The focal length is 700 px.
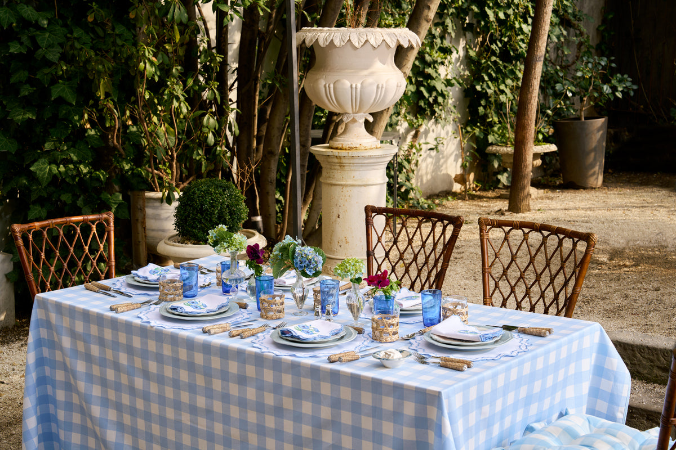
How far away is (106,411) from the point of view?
212 cm

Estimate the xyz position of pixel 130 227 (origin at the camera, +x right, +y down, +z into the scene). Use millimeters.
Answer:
(-1444, 18, 4844)

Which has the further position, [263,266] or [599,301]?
[599,301]

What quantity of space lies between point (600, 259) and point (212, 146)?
9.99ft

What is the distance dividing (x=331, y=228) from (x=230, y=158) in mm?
1350

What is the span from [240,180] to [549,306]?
307 cm

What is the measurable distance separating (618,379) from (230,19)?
2.98m

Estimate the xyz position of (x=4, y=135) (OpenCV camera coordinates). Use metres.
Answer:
(-1.86, -0.50, 3.89)

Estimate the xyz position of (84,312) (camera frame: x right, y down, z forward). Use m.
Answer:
(-0.79, 0.27, 2.16)

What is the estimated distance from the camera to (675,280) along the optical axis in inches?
187

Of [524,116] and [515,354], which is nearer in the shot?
[515,354]

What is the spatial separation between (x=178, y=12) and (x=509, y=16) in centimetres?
563

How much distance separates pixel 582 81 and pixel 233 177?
224 inches

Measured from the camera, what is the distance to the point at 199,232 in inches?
159

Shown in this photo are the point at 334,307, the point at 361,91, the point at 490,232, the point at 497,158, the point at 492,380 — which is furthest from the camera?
the point at 497,158

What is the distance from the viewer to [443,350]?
1.80 m

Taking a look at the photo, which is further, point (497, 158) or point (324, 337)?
point (497, 158)

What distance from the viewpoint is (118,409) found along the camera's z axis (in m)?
2.10

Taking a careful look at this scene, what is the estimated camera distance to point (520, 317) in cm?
207

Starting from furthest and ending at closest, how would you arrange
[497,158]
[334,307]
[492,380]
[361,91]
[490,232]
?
1. [497,158]
2. [490,232]
3. [361,91]
4. [334,307]
5. [492,380]

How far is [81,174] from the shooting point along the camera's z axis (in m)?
4.20

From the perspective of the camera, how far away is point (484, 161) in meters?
8.56

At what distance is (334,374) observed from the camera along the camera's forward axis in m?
1.65
